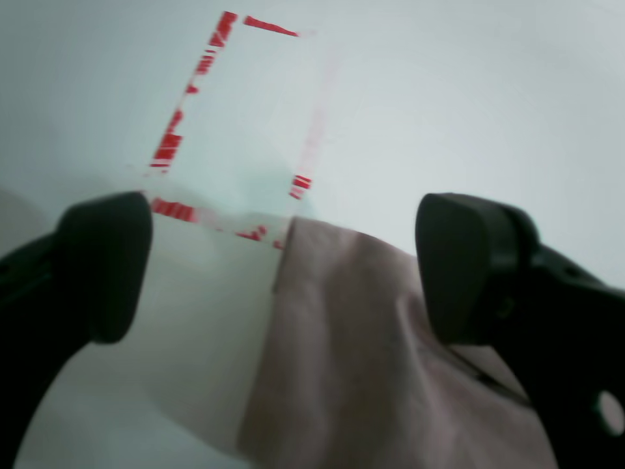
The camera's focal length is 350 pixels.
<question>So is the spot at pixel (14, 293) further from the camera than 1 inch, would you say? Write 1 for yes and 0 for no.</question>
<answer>1</answer>
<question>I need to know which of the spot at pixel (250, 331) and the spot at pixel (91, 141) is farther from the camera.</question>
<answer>The spot at pixel (91, 141).</answer>
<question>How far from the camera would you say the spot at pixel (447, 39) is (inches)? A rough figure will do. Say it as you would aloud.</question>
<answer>Ten inches.</answer>
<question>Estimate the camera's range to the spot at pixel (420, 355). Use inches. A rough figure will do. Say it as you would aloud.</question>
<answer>Six inches.</answer>
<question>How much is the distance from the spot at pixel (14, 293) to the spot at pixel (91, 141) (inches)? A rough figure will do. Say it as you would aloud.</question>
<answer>Six inches.</answer>
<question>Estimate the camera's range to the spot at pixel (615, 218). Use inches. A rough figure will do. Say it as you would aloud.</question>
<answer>Eight inches.</answer>
